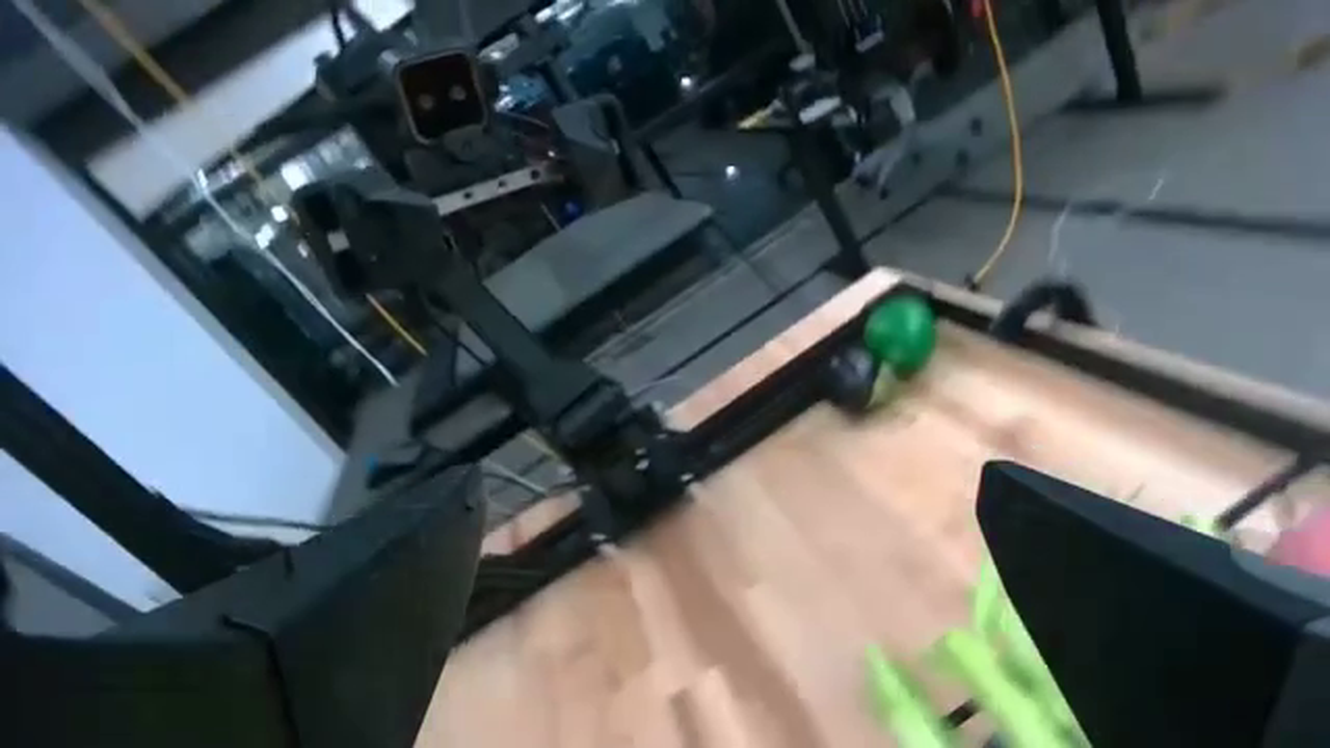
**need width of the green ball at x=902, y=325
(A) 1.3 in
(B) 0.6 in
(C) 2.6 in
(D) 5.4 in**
C

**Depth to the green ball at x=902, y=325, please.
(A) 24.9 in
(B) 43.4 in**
A

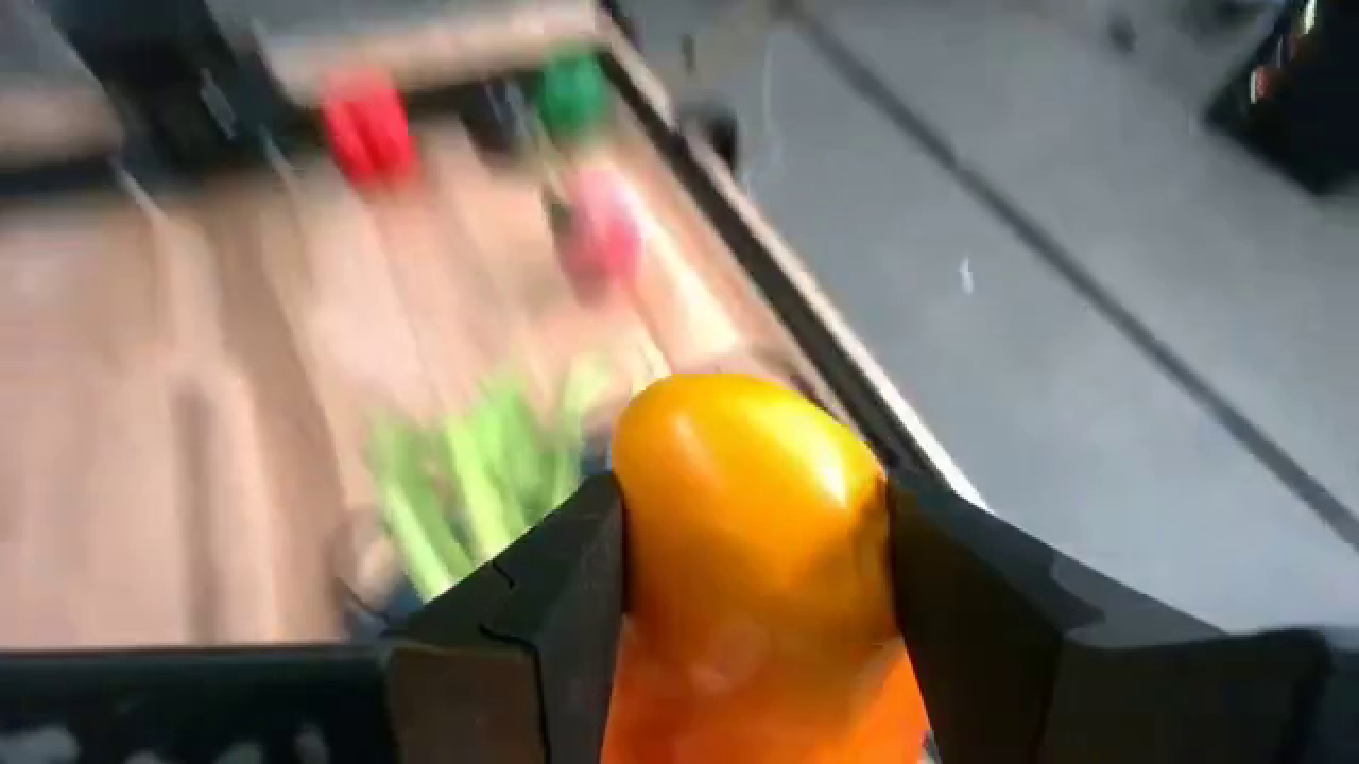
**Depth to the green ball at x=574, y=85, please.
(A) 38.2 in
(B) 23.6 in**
B

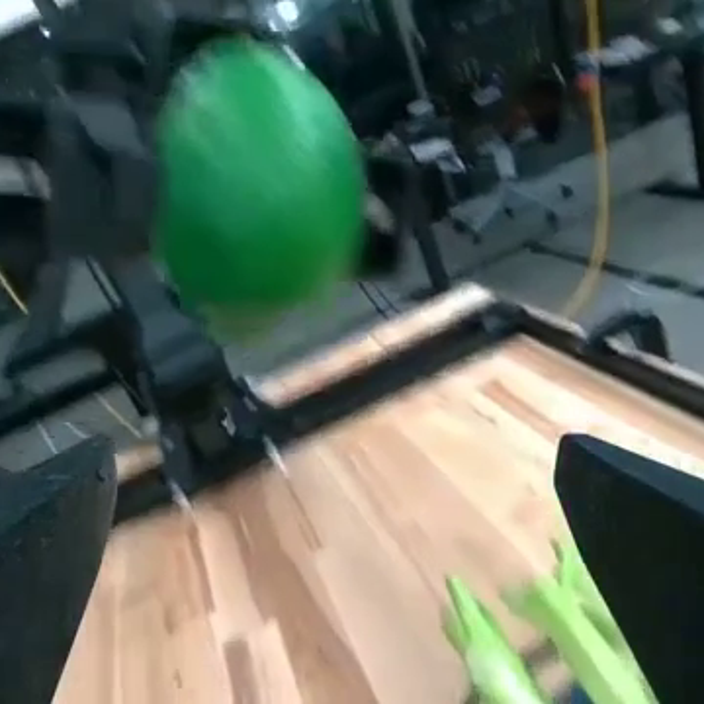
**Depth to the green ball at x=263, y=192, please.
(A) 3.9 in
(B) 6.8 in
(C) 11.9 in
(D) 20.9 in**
B

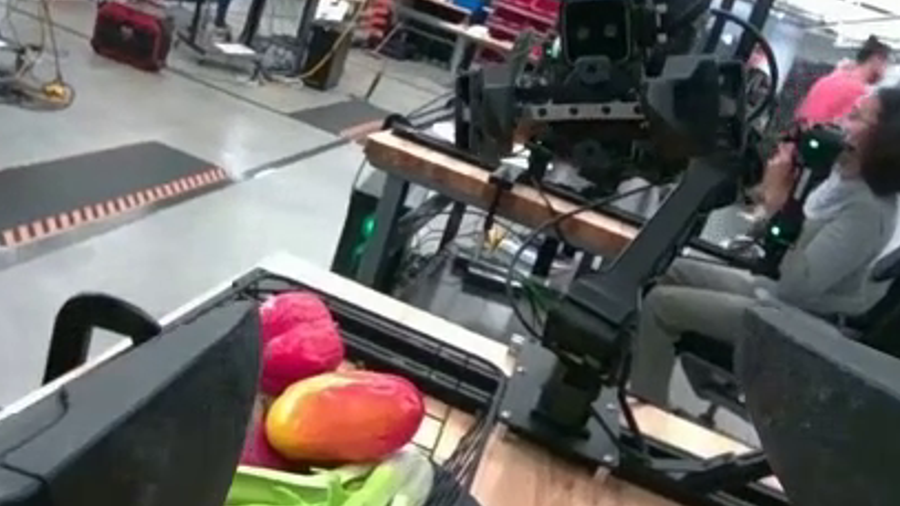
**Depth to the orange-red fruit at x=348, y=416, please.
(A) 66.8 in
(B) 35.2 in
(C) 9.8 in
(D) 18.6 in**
D

